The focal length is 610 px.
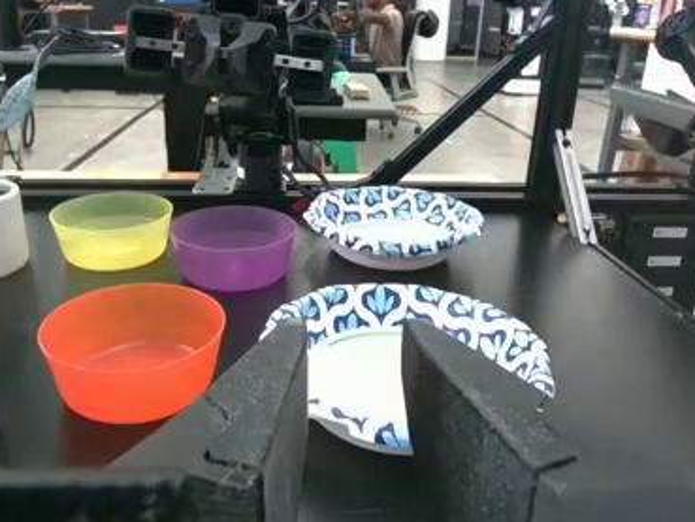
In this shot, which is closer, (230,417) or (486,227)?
(230,417)

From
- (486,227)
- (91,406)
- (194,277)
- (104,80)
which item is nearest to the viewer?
(91,406)

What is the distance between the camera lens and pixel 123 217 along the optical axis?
638 mm

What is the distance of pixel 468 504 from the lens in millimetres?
79

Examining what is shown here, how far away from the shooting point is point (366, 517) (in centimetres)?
32.1

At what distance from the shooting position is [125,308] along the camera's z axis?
436 mm

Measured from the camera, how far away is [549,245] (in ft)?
2.33

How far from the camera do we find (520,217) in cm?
80.0

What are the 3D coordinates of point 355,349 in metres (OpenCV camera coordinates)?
(0.004, 0.064, 0.449)

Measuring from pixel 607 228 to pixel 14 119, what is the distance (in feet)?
2.45

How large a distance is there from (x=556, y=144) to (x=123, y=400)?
646 millimetres

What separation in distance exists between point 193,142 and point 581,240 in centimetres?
80.9

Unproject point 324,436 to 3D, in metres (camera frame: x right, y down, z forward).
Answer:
(-0.015, 0.107, 0.377)

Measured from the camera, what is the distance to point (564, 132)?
80.6 centimetres

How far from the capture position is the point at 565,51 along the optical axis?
2.535 feet

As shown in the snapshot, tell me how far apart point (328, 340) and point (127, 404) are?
153 millimetres

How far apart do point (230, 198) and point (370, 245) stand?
0.27 metres

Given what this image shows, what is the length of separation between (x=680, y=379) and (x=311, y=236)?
1.257 feet

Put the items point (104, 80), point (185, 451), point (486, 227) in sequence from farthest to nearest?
point (104, 80) > point (486, 227) > point (185, 451)

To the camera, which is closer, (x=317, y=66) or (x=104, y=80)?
(x=317, y=66)

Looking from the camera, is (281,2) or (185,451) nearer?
(185,451)

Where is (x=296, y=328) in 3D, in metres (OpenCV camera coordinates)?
(-0.009, 0.011, 0.102)

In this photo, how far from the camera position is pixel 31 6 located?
1.23 m
